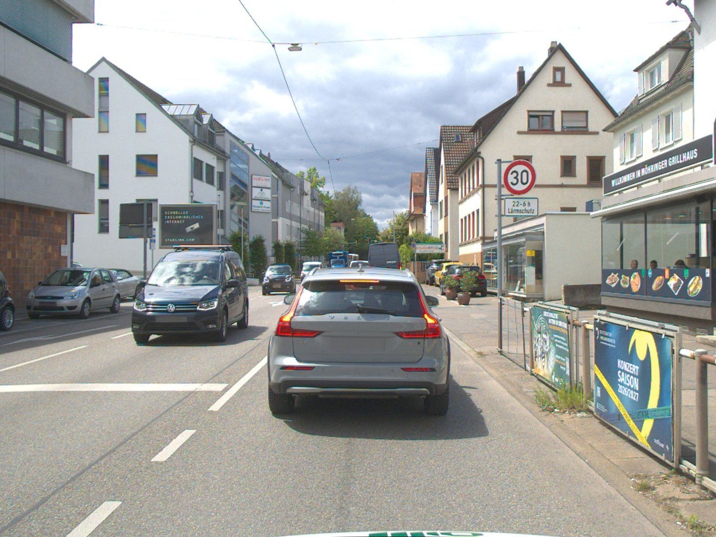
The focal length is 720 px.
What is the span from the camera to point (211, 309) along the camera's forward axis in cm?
1447

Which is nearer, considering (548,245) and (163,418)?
(163,418)

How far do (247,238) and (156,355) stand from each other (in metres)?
44.8

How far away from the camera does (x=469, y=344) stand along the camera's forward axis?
14.1 m

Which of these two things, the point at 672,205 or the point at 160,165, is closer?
the point at 672,205

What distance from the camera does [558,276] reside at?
26.2 m

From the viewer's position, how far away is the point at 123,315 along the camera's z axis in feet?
78.5

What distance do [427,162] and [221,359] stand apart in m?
68.7

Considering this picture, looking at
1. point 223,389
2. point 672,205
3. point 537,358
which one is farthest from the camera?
point 672,205

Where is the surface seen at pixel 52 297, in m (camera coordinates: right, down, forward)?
(-8.84, 0.81, 21.31)

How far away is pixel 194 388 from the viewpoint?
9.11 meters

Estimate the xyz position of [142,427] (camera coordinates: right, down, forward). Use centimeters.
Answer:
(-202, 143, 691)

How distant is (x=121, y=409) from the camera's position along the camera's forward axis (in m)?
7.73

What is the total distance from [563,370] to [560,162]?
35.1 metres

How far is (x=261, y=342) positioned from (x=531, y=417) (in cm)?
800

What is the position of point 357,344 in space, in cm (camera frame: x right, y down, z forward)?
(0, 67, 671)

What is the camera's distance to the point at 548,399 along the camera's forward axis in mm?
7659

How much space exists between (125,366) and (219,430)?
4907mm

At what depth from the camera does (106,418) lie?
23.9 feet

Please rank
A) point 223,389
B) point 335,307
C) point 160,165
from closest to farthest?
point 335,307 → point 223,389 → point 160,165

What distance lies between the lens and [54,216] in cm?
2714

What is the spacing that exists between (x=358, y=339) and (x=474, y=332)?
10.1 metres

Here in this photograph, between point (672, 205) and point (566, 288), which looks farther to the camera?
point (566, 288)
